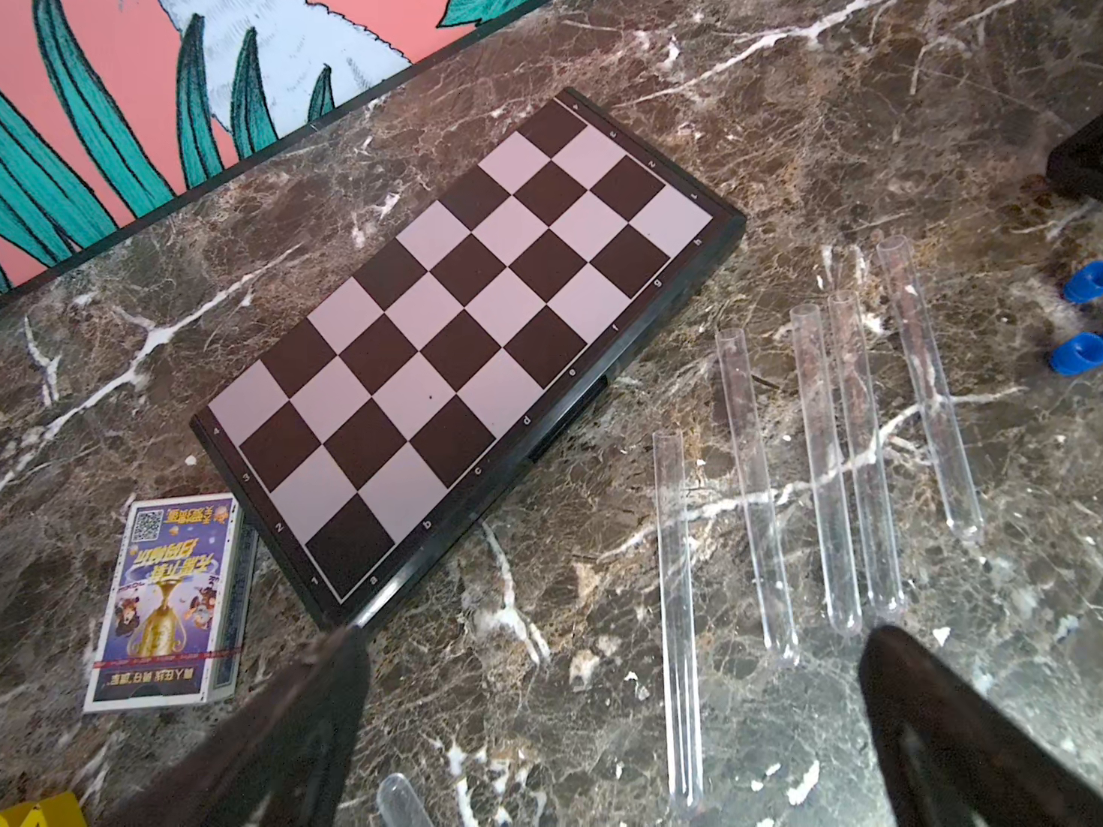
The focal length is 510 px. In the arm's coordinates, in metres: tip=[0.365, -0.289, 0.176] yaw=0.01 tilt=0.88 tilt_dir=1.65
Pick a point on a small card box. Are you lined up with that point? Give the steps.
Small card box: pixel (166, 604)
Going straight down, the gripper lands at: (634, 618)
Error right in the picture ≈ -0.223 m
Error up in the picture ≈ 0.005 m
Picture right, in the arm's axes = (cos(yaw), sin(yaw)) = (cos(0.01), sin(0.01)) = (1.000, 0.010)
Picture up, in the arm's axes = (-sin(yaw), cos(yaw)) = (-0.010, 1.000)
Move = error right × picture right + error up × picture up = -0.223 × (1.000, 0.010) + 0.005 × (-0.010, 1.000) = (-0.223, 0.003) m
Goal = tip + move = (0.365, -0.289) + (-0.223, 0.003) = (0.142, -0.286) m
Distance to move = √((-0.223)² + 0.003²) = 0.223 m
Lined up (within 0.02 m)? 0.223 ≥ 0.02, so no
